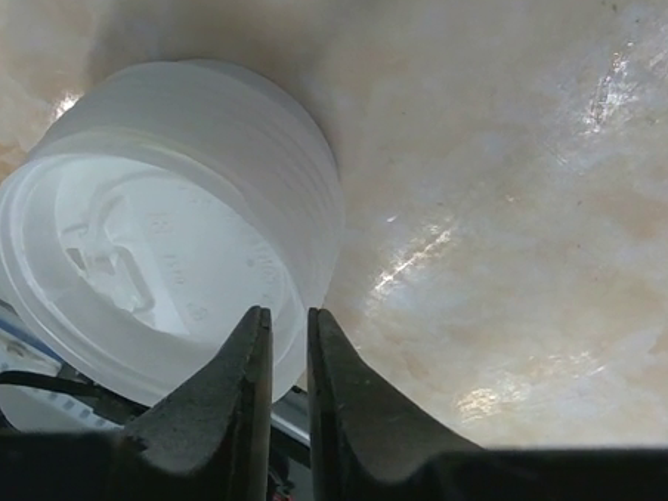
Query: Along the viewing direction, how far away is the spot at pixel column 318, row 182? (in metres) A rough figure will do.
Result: Approx. 0.17 m.
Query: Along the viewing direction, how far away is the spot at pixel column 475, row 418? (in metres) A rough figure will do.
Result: Approx. 0.28 m.
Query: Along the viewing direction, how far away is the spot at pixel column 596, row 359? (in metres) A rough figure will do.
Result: Approx. 0.23 m.
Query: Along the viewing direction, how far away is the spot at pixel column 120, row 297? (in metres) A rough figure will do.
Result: Approx. 0.19 m.
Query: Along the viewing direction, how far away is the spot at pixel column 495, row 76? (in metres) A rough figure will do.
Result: Approx. 0.16 m.
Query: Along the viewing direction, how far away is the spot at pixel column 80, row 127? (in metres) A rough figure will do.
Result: Approx. 0.15 m.
